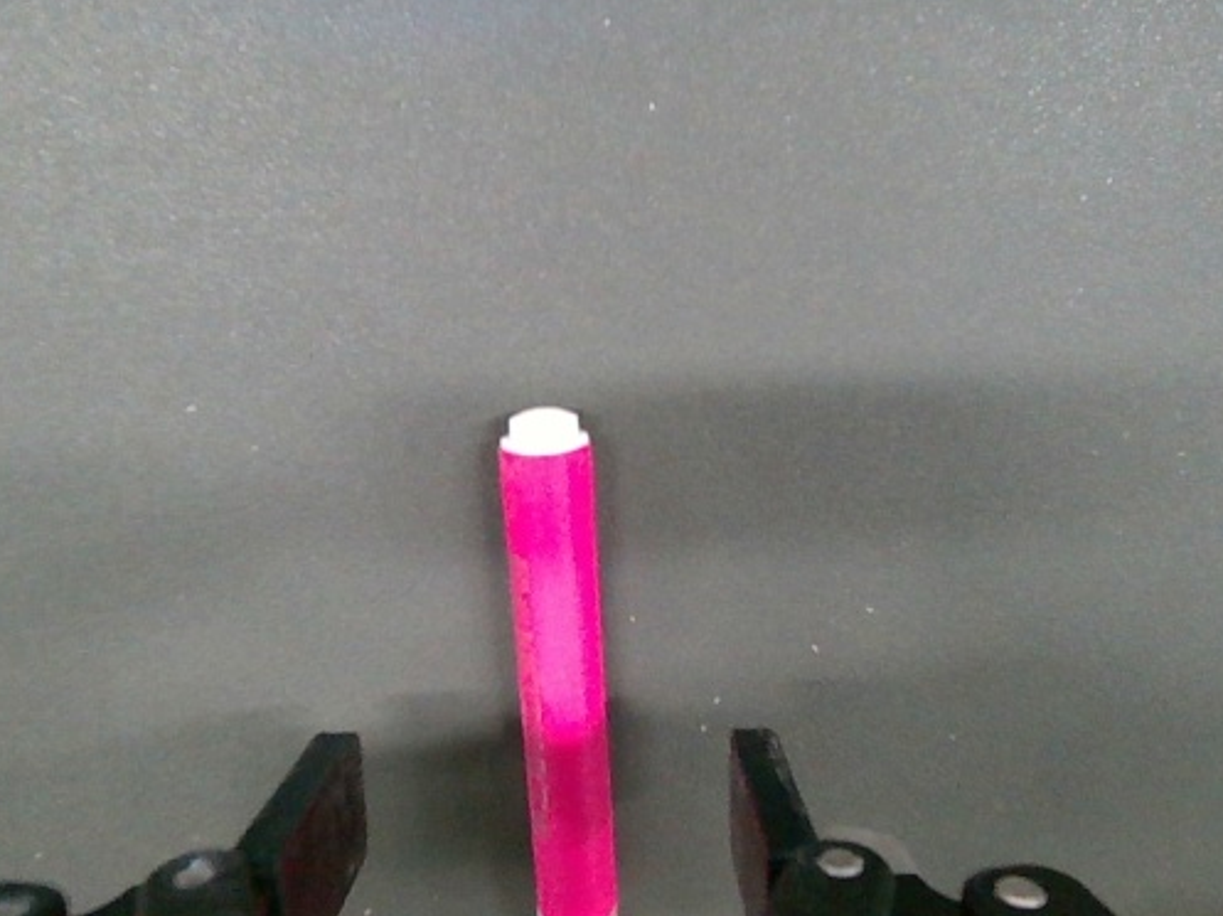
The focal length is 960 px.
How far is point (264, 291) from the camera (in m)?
0.161
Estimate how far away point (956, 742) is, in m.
0.188
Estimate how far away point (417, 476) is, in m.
0.169
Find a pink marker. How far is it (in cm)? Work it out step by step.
Location: (559, 668)
Edges: (523, 725), (609, 719)
Apparent size = √((609 - 523)² + (725 - 719)²) = 86 px
Real size ≈ 1.5 cm
Distance = focal length · real size / apparent size = 960 · 1.5 / 86 = 16.7 cm
